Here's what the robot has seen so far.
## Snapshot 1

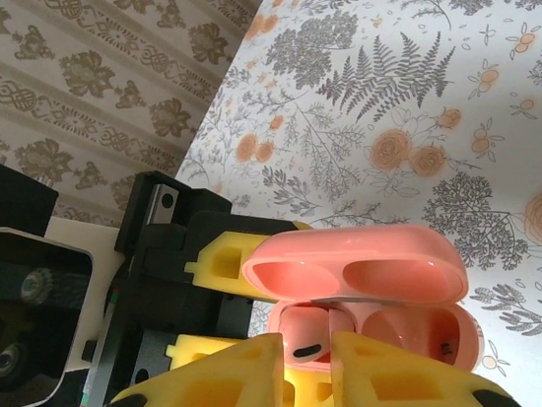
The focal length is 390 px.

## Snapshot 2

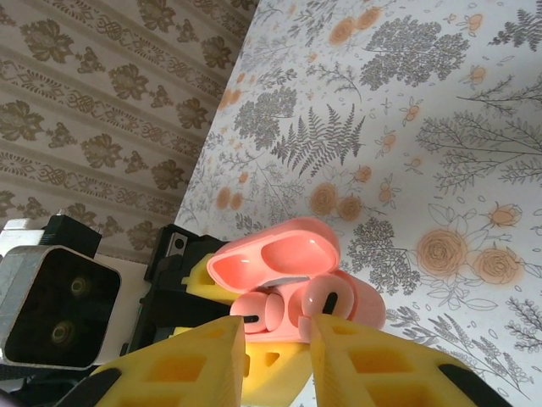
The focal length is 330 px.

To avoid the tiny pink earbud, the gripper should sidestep right.
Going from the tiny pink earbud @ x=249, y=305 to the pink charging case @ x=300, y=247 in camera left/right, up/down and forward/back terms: 1 inch right, 1 inch up and 1 inch back.
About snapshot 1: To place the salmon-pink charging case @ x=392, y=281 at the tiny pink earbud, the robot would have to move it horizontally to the left in the image.
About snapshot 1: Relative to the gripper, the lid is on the right.
